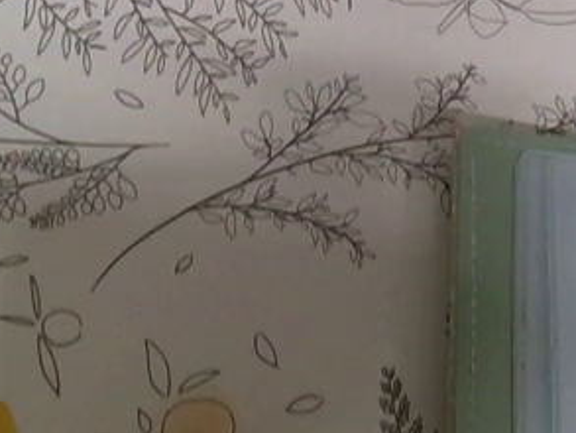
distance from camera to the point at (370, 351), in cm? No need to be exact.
The point at (370, 351) sits about 15 cm away.
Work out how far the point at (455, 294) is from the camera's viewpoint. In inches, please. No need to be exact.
Roughly 6 in from the viewpoint.
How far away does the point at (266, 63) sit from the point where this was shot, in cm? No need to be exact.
Around 16 cm.
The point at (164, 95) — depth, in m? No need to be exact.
It's about 0.15 m away.
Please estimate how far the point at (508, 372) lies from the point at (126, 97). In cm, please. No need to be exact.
Around 9 cm.
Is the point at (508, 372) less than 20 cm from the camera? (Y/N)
Y
